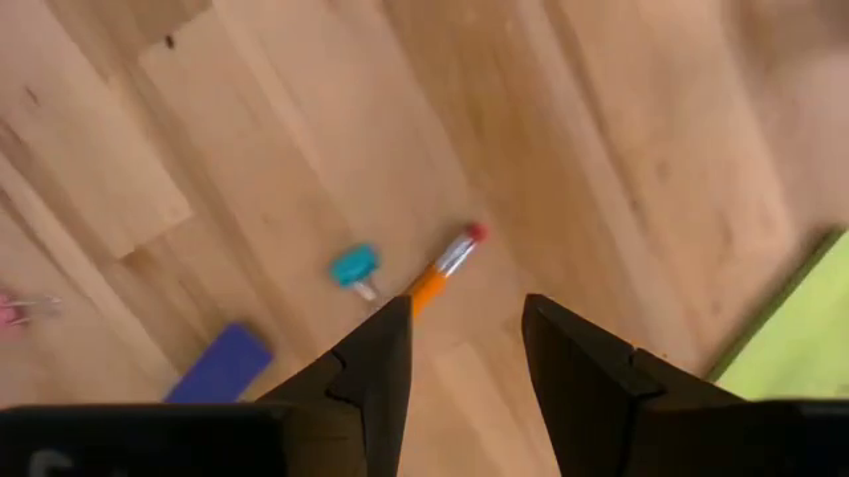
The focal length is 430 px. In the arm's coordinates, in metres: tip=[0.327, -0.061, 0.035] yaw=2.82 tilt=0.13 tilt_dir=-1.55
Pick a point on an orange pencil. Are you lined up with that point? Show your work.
Orange pencil: pixel (451, 259)
Going straight down, the gripper lands at: (469, 263)
Error right in the image ≈ -0.006 m
Error up in the image ≈ 0.002 m
Image right, in the arm's axes = (cos(yaw), sin(yaw)) = (cos(2.82), sin(2.82)) = (-0.949, 0.316)
Image up, in the arm's axes = (-sin(yaw), cos(yaw)) = (-0.316, -0.949)
Move = error right * image right + error up * image up = -0.006 * (-0.949, 0.316) + 0.002 * (-0.316, -0.949) = (0.005, -0.004) m
Goal = tip + move = (0.327, -0.061) + (0.005, -0.004) = (0.332, -0.065) m
Distance to move = sqrt(0.005^2 + (-0.004)^2) = 0.006 m
Lined up (within 0.02 m)? 0.006 < 0.02, so yes
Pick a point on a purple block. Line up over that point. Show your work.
Purple block: pixel (218, 365)
Going straight down, the gripper lands at: (469, 263)
Error right in the image ≈ -0.090 m
Error up in the image ≈ -0.037 m
Image right, in the arm's axes = (cos(yaw), sin(yaw)) = (cos(2.82), sin(2.82)) = (-0.949, 0.316)
Image up, in the arm's axes = (-sin(yaw), cos(yaw)) = (-0.316, -0.949)
Move = error right * image right + error up * image up = -0.090 * (-0.949, 0.316) + (-0.037) * (-0.316, -0.949) = (0.097, 0.007) m
Goal = tip + move = (0.327, -0.061) + (0.097, 0.007) = (0.424, -0.054) m
Distance to move = sqrt(0.097^2 + 0.007^2) = 0.097 m
Lined up already (within 0.02 m)? 0.097 >= 0.02, so no
